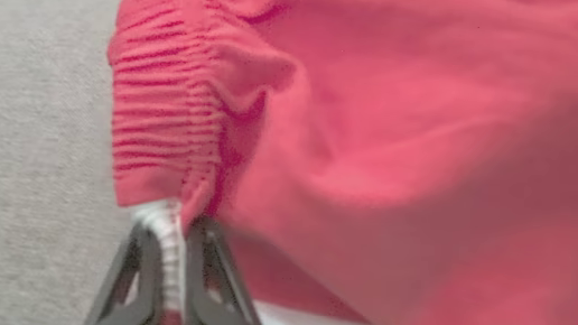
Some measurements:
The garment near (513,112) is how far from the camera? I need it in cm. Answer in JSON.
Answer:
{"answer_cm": 9.1}
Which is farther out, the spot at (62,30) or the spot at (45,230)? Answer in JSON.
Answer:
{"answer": "spot at (62,30)"}
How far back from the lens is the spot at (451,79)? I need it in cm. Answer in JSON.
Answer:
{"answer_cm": 9.8}
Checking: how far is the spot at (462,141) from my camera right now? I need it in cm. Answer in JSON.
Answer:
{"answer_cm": 9.1}
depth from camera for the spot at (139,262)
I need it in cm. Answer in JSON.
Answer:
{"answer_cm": 8.9}
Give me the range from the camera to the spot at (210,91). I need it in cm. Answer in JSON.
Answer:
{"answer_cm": 10.1}
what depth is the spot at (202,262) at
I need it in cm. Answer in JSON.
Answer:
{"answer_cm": 8.8}
